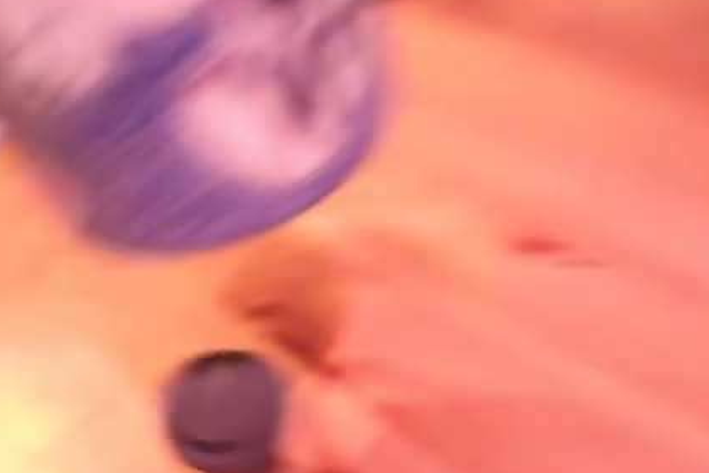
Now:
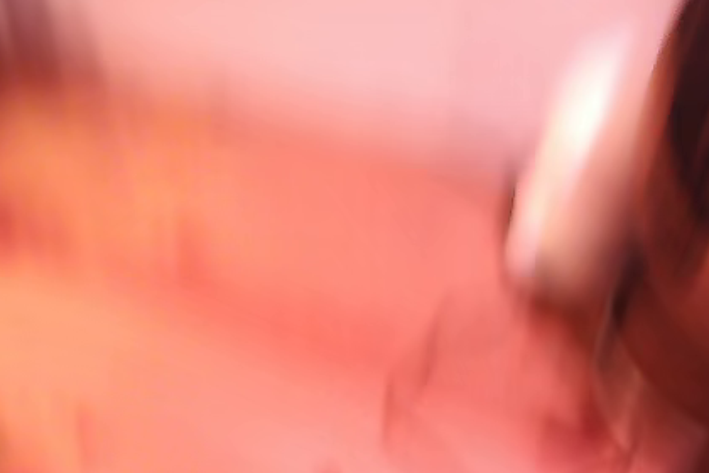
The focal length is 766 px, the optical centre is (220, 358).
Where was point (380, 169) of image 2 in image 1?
out of view
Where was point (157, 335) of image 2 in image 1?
[646, 113]
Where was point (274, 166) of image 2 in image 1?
out of view
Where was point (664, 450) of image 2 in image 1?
out of view
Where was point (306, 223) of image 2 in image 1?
out of view
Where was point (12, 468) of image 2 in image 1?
[380, 269]
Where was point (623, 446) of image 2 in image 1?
out of view
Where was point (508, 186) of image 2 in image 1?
out of view
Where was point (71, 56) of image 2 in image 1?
out of view
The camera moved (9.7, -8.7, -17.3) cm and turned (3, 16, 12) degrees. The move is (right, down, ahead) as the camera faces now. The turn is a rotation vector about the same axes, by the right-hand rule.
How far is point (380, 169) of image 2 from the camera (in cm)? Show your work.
In image 1: out of view, so can't triangulate
Depth ≈ 59.2 cm
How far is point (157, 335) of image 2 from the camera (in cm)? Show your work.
In image 1: (646, 113)
Lens distortion: small
With the camera's turn undone = (646, 113) rotated by (-3, -16, -12) degrees = (347, 124)
Disparity in y = 124 - 335 = -211 px
Pixels from centre = 124 - 358 = -234 px
Depth = (focal length × move down - pixels from centre × move ahead) / disparity = (766 × (-8.7) - (-234) × (-17.3)) / (-211) = (-6664.2 - 4048.2) / (-211) = -10712.4 / (-211) = 50.8 cm
